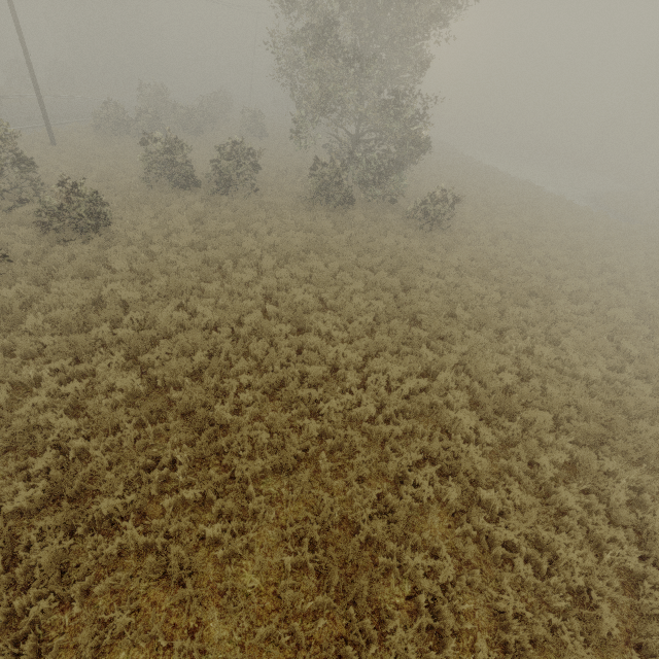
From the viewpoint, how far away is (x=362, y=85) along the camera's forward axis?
1917cm

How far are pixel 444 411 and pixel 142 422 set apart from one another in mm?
6722

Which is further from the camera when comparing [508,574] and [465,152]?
[465,152]

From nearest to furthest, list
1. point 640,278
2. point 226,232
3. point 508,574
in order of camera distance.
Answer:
point 508,574 < point 226,232 < point 640,278

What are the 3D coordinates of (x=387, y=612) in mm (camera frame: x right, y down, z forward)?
(892, 4336, 5055)

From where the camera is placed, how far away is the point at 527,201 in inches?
997

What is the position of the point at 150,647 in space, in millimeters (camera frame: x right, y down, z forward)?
(-2402, 4270, 4430)

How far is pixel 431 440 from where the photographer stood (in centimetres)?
760

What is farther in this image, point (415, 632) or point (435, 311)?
point (435, 311)

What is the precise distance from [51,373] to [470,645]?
31.3ft

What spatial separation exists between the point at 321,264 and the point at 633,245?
69.9 feet

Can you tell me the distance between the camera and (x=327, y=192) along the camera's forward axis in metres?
19.5

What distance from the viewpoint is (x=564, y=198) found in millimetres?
29750

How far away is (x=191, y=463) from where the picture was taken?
6375 mm

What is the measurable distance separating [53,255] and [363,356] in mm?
10939

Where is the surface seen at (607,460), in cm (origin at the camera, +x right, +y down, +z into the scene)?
(617, 292, 733)

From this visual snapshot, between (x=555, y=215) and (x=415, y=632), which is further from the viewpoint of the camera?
(x=555, y=215)

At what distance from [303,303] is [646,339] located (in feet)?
41.2

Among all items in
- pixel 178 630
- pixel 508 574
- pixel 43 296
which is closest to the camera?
pixel 178 630
